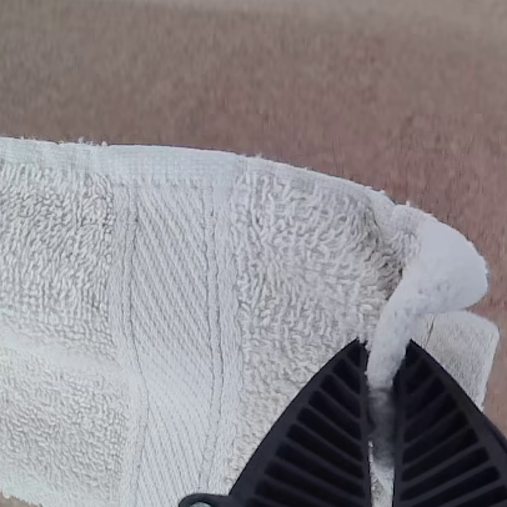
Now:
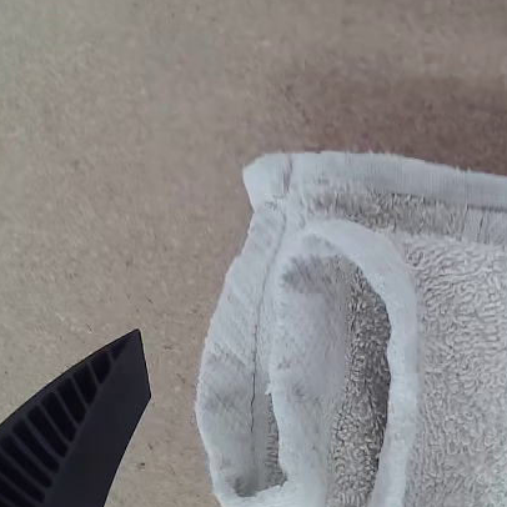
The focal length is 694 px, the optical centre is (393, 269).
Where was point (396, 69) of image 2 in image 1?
[34, 7]
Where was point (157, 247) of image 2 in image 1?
out of view
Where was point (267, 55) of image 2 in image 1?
out of view
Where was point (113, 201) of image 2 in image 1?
out of view
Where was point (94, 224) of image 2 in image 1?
out of view
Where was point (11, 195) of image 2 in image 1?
out of view
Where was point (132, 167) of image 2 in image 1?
out of view
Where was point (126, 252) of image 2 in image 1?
out of view
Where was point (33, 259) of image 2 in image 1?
out of view
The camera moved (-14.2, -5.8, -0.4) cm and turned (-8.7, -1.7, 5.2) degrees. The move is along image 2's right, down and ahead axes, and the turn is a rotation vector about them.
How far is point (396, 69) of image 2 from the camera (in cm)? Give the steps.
Same point in image 1: (34, 7)
Lens distortion: too large to triangulate
Depth by eye ≈ 20.1 cm
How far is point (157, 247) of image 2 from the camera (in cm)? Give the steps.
Same point in image 1: out of view, so can't triangulate
Depth by eye ≈ 19.7 cm
